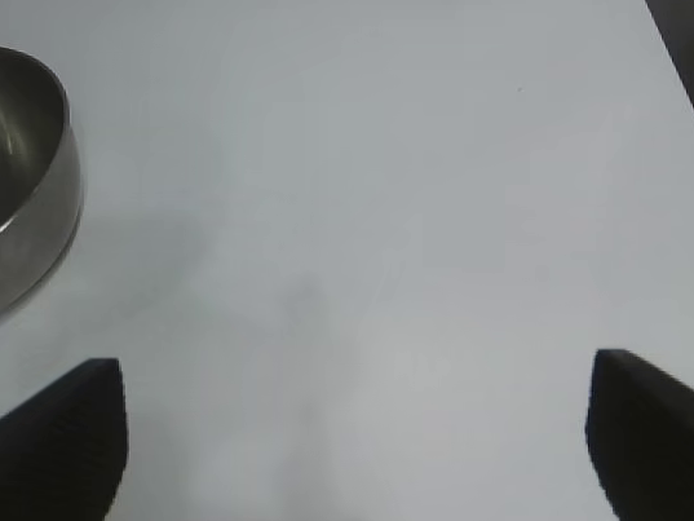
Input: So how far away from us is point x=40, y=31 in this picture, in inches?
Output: 21.0 inches
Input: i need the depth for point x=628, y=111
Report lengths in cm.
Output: 44.7 centimetres
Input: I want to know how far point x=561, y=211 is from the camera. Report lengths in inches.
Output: 15.7 inches
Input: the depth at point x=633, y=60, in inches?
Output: 18.9 inches
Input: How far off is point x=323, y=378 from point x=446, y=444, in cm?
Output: 6.7 centimetres
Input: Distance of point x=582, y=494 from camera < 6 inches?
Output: No
